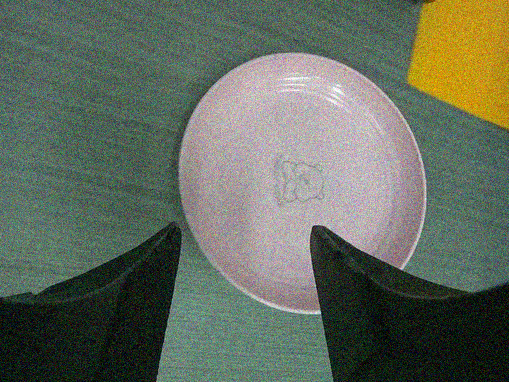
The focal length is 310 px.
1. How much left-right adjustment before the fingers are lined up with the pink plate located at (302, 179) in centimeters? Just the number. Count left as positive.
-4.5
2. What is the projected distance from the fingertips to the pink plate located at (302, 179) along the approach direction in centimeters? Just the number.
10.0
